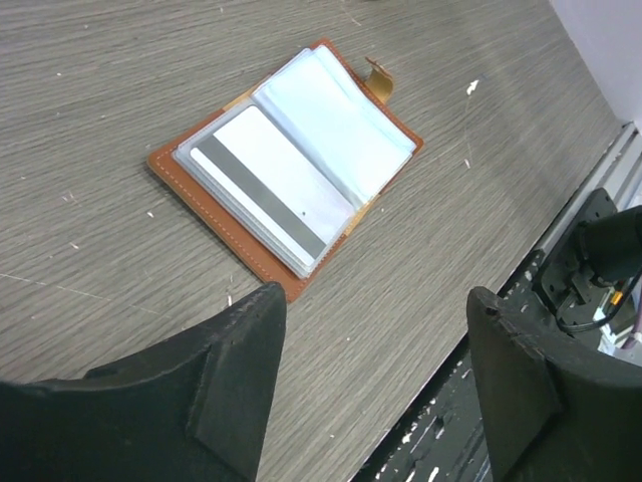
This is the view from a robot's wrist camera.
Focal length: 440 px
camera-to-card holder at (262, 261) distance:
230 millimeters
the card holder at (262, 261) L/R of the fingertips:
left
